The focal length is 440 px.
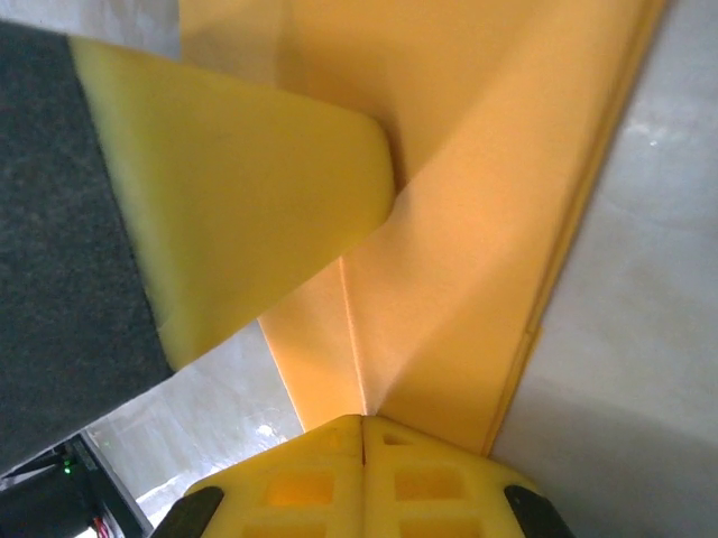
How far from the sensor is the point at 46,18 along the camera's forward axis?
0.525 feet

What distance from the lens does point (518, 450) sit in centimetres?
6.8

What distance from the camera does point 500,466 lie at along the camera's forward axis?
2.70 inches

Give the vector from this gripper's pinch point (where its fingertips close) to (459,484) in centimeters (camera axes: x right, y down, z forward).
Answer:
(1.5, -0.3, -2.6)

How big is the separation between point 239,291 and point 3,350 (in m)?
0.023

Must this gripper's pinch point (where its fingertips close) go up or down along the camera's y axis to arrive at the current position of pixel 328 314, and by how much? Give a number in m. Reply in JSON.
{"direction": "up", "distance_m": 0.027}

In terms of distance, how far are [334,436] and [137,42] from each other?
114 mm

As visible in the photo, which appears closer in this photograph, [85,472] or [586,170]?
[586,170]

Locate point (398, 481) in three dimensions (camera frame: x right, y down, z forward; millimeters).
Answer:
(6, 33, 69)

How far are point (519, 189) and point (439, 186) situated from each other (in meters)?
0.012

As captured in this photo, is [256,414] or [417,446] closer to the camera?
[417,446]

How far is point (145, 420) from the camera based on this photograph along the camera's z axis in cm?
21.6

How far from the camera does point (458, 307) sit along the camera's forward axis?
6.6cm

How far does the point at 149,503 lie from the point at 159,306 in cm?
27.4

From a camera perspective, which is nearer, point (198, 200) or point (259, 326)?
point (198, 200)

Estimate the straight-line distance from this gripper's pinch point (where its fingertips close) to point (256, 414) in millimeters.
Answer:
47

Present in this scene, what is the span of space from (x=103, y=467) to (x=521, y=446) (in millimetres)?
365

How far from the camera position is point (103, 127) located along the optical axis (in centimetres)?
4.0

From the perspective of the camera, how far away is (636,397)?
0.178ft

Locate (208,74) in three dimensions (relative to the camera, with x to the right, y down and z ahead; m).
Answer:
(-0.016, -0.021, 0.045)

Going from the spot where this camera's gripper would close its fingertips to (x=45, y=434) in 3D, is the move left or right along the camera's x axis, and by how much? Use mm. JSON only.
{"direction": "left", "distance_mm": 34}

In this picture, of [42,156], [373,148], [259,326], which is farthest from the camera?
[259,326]

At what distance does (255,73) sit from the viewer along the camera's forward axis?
8.4cm

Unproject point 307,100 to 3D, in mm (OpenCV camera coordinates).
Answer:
(-6, -21, 53)

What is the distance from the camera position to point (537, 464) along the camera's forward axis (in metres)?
0.067

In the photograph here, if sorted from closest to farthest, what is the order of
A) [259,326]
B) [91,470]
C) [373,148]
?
[373,148], [259,326], [91,470]

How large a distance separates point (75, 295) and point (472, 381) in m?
0.054
